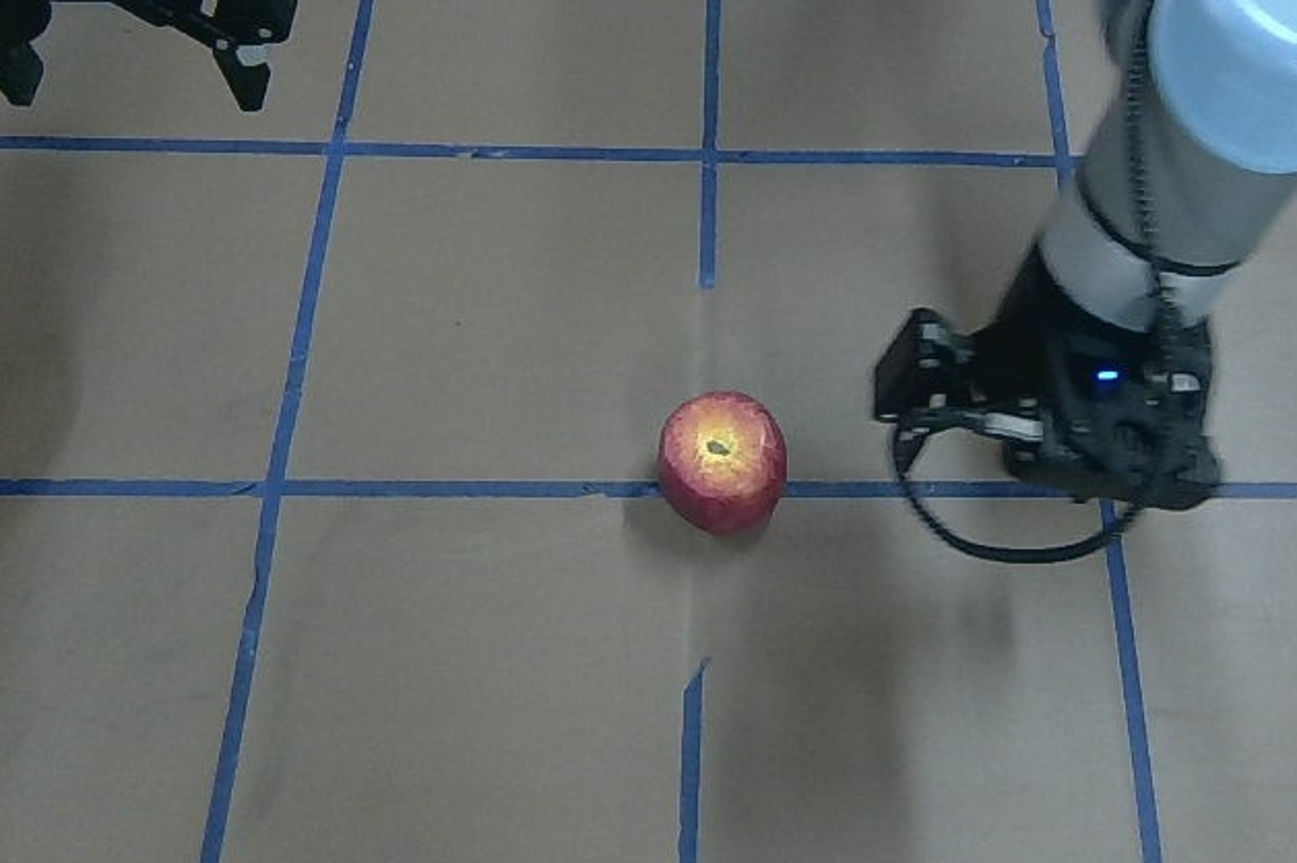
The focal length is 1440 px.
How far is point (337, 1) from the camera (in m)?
1.021
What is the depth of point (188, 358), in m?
0.878
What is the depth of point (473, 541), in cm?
83.1
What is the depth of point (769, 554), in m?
0.833
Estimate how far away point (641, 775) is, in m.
0.771
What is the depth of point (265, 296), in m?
0.903
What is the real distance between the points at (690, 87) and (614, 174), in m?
0.087
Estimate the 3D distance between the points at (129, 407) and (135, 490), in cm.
5.6
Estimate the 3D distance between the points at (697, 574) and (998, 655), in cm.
17.7
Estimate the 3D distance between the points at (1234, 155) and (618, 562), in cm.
47.5
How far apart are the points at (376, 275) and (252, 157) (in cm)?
12.7
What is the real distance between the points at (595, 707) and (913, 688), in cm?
17.6
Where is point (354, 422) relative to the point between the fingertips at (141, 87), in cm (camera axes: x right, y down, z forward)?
-0.8, 16.3, 28.8
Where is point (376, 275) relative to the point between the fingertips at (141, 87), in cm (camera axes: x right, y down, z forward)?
-0.9, 7.5, 33.6
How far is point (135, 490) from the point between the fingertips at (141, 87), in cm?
35.0
